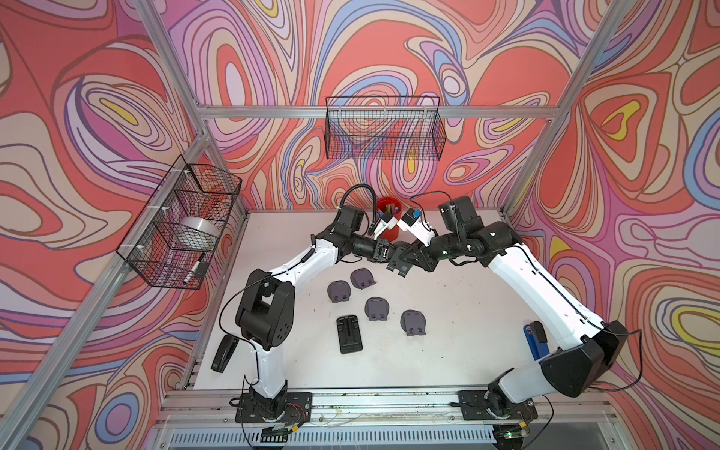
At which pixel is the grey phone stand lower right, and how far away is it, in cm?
(413, 322), 89.4 cm
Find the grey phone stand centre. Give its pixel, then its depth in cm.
(377, 309), 92.4 cm
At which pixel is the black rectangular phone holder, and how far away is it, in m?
(349, 334), 0.854 m
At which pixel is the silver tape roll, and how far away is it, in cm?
(192, 233), 70.8 cm
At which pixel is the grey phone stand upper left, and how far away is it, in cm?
(361, 278), 99.8 cm
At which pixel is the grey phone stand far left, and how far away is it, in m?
(339, 291), 0.969 m
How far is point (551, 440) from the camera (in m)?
0.695
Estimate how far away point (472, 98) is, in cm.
90.7
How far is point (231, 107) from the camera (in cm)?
90.7
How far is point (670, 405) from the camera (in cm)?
60.0
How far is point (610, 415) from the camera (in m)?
0.750
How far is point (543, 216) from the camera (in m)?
1.014
